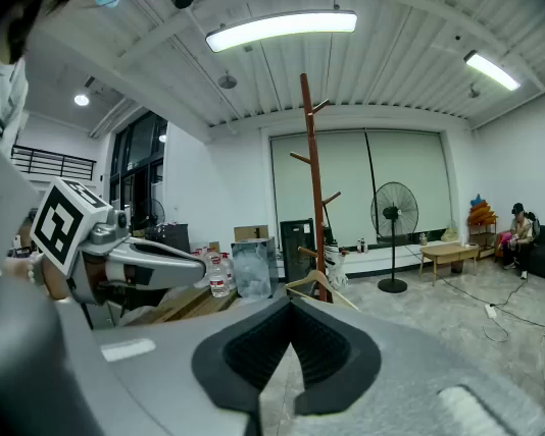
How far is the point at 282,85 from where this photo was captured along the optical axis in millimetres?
1746

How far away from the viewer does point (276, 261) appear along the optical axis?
2354 mm

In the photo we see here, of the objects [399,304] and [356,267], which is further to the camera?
[356,267]

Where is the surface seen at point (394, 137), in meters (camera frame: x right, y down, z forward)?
(2.130, -1.501, 2.098)

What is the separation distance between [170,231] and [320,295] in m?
2.372

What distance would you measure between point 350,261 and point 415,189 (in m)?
1.735

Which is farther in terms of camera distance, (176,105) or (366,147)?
(366,147)

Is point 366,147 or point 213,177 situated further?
point 213,177

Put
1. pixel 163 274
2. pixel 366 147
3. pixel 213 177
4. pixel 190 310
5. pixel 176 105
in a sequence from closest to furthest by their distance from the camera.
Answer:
1. pixel 163 274
2. pixel 190 310
3. pixel 176 105
4. pixel 366 147
5. pixel 213 177

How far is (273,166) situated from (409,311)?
9.241 ft

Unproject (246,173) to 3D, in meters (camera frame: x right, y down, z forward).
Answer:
(-0.450, -0.757, 2.598)

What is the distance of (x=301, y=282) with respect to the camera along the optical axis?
67.0cm

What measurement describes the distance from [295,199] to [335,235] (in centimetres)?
90.6

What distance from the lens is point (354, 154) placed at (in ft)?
7.546

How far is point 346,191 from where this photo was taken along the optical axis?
7.674ft

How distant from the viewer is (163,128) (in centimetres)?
342.1

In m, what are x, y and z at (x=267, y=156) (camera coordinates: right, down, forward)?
(-0.089, -1.041, 2.525)

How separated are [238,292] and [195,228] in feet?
5.024

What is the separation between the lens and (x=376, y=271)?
2040 mm

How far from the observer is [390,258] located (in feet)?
6.508

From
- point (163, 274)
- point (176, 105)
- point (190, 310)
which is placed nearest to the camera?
point (163, 274)

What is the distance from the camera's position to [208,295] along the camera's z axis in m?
1.956

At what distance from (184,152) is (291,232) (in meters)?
2.866
